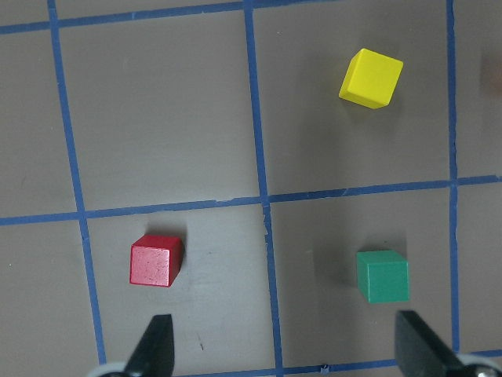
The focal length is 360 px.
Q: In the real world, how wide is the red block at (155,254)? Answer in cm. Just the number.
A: 6.3
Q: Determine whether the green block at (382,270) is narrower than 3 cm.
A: no
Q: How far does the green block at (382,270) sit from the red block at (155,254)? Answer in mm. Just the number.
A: 266
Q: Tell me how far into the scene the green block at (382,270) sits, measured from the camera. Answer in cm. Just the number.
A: 42.7
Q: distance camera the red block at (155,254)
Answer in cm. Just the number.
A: 42.5
